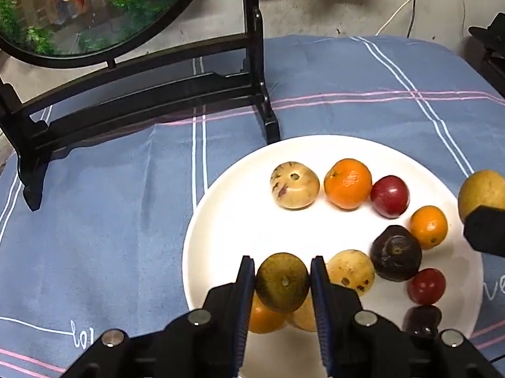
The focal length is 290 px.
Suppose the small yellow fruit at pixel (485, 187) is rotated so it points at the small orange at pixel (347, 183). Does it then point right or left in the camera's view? left
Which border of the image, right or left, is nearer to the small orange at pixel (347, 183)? right
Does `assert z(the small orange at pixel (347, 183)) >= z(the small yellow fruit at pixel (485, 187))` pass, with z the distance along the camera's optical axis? yes
